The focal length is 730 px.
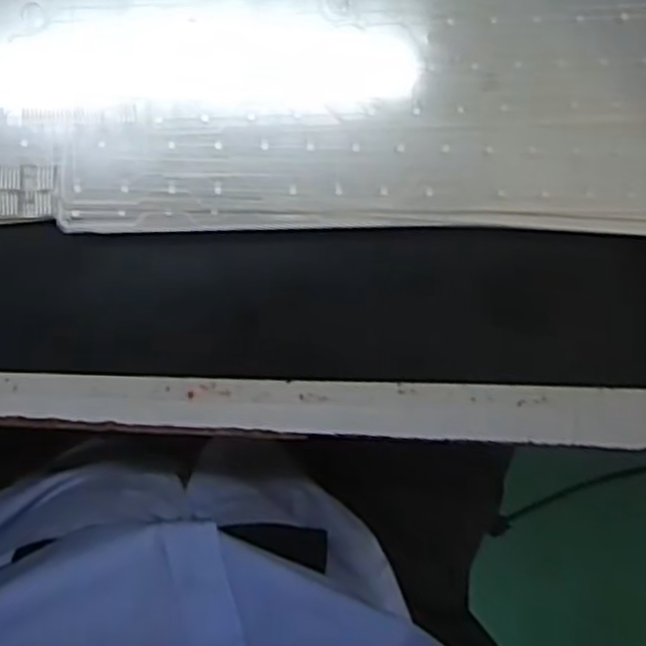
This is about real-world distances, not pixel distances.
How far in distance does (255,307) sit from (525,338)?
0.121 metres

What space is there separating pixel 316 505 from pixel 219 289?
0.262m

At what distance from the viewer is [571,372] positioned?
1.167 feet

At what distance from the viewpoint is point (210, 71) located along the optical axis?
279 millimetres

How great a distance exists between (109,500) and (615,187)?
0.339 metres

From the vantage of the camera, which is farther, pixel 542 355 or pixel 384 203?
pixel 542 355

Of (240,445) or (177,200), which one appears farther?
(240,445)

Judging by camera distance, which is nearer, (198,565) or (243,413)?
(243,413)

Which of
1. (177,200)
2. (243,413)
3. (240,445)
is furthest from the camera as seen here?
(240,445)

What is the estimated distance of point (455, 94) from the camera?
11.85 inches

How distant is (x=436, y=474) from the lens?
0.588 m

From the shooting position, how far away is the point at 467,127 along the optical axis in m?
0.305

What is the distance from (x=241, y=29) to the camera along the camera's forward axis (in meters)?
0.279

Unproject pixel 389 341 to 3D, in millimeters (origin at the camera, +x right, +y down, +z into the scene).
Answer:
(28, 6, 336)

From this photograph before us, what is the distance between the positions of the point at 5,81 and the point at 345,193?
145 millimetres

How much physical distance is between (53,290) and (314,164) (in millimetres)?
125

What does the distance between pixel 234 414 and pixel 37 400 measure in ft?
0.278

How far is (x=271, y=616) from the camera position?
0.399 metres

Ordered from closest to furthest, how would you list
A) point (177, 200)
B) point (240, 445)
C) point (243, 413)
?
point (177, 200), point (243, 413), point (240, 445)

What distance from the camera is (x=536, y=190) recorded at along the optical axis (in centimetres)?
31.5

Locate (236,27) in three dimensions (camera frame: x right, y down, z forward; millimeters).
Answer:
(-34, -118, 278)

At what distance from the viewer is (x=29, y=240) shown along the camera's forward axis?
0.991ft

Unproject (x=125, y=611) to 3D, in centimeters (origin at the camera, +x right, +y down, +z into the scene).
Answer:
(-10.0, 14.0, 39.0)
